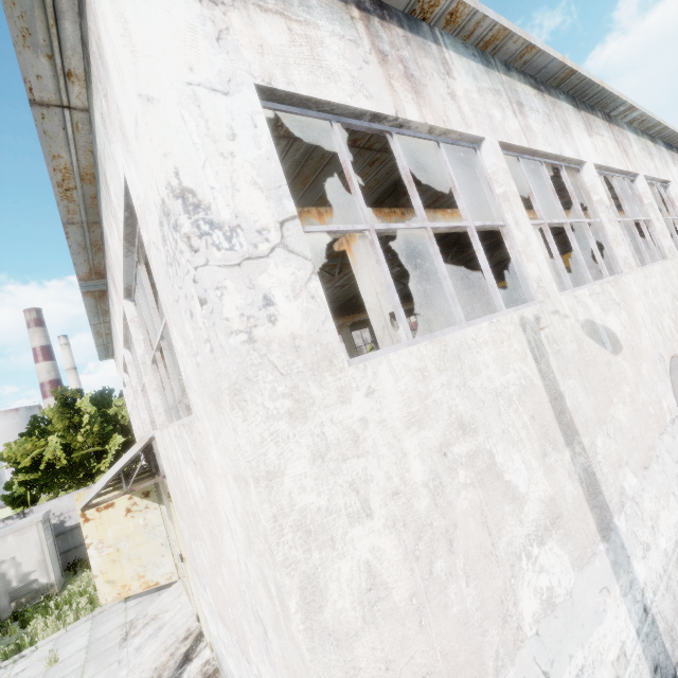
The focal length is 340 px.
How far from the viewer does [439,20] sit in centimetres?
512

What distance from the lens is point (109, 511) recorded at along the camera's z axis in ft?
38.7

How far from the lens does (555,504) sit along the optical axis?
373 centimetres

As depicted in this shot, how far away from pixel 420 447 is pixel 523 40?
7.45 m

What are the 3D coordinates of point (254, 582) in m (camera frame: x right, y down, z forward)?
(-0.67, 1.94, 2.71)

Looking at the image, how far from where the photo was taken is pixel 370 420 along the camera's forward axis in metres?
2.74

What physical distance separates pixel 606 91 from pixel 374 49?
812 cm

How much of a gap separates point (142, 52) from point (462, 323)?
3.76 meters

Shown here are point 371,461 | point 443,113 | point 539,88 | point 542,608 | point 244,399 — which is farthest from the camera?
point 539,88

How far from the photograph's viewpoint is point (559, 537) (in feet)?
11.9

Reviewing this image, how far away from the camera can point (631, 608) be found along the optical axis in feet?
13.1

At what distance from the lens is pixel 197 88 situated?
268 cm

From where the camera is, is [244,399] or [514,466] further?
[514,466]

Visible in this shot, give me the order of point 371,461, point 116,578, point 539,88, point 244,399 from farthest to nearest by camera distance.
point 116,578
point 539,88
point 371,461
point 244,399

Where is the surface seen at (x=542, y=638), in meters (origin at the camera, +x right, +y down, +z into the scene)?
(1.88, 2.75, 3.12)

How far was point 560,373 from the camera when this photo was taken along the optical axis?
452 cm

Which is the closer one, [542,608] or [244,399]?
[244,399]

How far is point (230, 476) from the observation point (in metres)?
2.60

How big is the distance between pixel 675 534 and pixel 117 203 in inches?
363

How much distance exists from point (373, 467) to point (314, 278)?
1586 millimetres

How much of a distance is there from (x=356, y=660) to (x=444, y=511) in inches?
47.9

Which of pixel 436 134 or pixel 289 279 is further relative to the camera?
pixel 436 134

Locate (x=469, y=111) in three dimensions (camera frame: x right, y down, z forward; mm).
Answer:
(1964, -3412, 5090)
